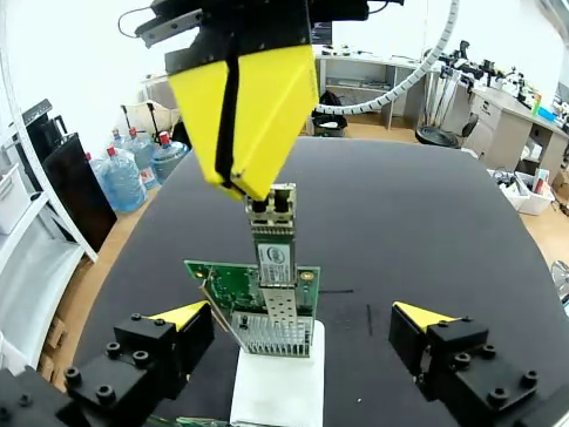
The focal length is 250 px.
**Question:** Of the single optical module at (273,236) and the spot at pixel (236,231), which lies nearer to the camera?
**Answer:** Of the single optical module at (273,236) and the spot at pixel (236,231), the shallower in depth is the single optical module at (273,236).

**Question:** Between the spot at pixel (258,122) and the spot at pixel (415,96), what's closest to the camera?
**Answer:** Of the spot at pixel (258,122) and the spot at pixel (415,96), nearest the camera position is the spot at pixel (258,122).

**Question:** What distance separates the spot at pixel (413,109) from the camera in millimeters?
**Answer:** Seen from the camera, the spot at pixel (413,109) lies at a depth of 2307 mm.

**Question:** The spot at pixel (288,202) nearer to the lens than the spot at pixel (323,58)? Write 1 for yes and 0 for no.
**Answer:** 1

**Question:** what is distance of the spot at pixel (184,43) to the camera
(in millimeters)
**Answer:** Along the camera's viewing axis, the spot at pixel (184,43) is 2274 mm out.

